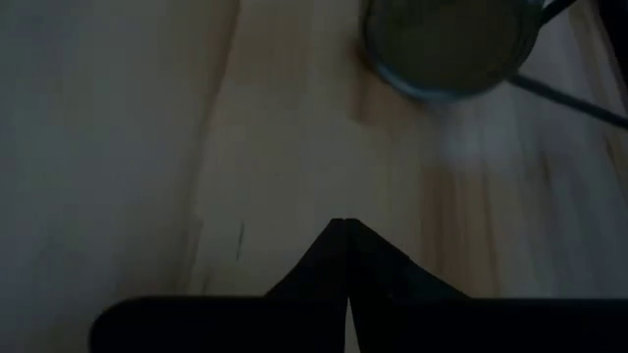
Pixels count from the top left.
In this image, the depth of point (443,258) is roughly 167 millimetres.
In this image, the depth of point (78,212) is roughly 113 millimetres.
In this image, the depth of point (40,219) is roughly 108 millimetres.
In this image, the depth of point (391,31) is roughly 163 millimetres.
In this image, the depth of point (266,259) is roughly 133 millimetres.
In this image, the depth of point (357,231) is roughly 93 millimetres.
